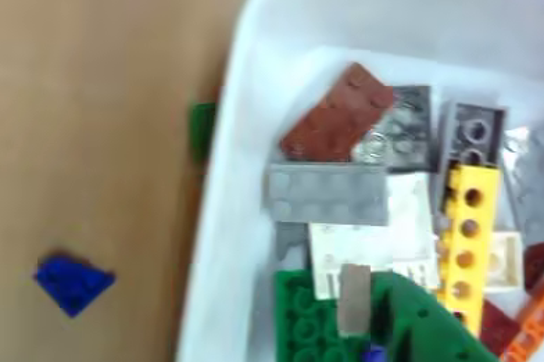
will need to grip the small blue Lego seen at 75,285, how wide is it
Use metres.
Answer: ~0.025 m
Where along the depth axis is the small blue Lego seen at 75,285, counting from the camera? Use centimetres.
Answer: ~18.5 cm
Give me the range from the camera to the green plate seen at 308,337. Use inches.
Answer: ~6.6 in
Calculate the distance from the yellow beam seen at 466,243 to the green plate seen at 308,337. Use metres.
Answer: ~0.065 m
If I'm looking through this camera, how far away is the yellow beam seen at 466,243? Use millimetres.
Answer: ~171 mm
